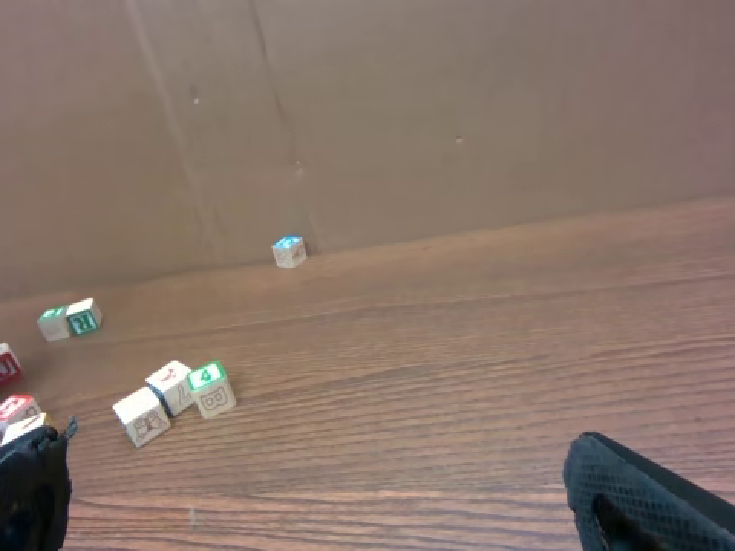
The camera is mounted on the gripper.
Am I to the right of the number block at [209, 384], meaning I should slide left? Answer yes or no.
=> Yes.
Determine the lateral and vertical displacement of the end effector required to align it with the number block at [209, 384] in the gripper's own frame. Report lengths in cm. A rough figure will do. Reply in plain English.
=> Aligning the claw with the number block at [209, 384] in the tool frame takes 10 cm left and 17 cm down.
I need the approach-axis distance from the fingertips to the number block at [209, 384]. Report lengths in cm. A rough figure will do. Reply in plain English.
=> Counting only the direction the gripper points, the number block at [209, 384] is ahead of the jaw tips by 25 cm.
